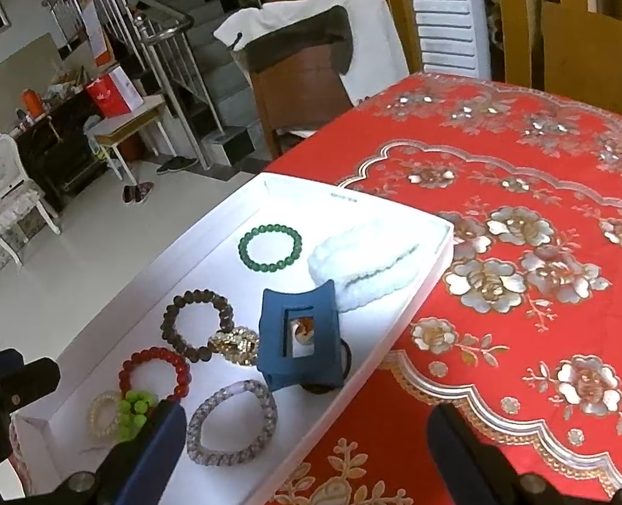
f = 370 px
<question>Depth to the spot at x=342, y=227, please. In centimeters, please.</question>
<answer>Looks like 32.6 cm.</answer>
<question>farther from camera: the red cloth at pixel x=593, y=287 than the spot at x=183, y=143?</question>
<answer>no</answer>
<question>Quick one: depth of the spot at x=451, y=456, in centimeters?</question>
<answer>Roughly 8.7 cm.</answer>
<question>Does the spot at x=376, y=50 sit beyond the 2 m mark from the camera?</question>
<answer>no</answer>
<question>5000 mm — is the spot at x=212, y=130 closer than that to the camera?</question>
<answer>yes</answer>
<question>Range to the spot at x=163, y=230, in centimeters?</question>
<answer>Estimated at 192.4 cm.</answer>
